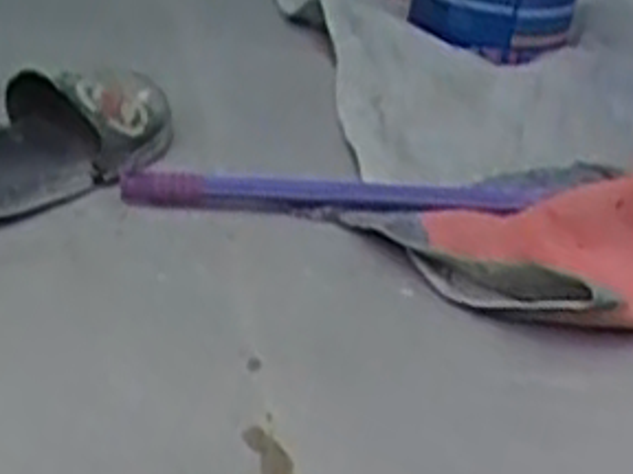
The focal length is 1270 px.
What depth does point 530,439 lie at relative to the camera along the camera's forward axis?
0.789 metres

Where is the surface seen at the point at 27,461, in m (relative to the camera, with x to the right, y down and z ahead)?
(-0.154, 0.120, 0.665)

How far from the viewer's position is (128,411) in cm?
71.3

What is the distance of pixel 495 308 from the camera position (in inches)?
33.87

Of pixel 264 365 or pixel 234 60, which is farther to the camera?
pixel 234 60

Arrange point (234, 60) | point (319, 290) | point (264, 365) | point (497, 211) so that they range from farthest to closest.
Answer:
1. point (234, 60)
2. point (497, 211)
3. point (319, 290)
4. point (264, 365)

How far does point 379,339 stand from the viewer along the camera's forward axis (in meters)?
0.816

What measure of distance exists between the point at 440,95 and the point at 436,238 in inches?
9.93

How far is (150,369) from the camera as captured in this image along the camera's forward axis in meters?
0.749

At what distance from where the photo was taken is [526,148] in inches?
40.74

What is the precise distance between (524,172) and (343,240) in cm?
19.0

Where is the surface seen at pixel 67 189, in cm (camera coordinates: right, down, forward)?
(-18.4, -3.5, 92.7)

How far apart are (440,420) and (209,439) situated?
0.475 ft

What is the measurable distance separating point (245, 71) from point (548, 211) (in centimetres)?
40.6

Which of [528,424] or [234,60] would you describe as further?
[234,60]

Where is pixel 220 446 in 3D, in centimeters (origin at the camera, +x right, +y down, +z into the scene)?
(-5.3, 11.7, 70.4)

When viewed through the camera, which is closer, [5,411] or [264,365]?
[5,411]

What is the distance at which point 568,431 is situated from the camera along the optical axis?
2.648 feet

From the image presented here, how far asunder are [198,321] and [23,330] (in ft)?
0.366

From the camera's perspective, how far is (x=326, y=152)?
42.93 inches

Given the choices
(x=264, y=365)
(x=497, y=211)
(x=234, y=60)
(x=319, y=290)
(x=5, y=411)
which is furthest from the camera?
(x=234, y=60)

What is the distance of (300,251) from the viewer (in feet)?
2.938

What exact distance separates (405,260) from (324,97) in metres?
0.299
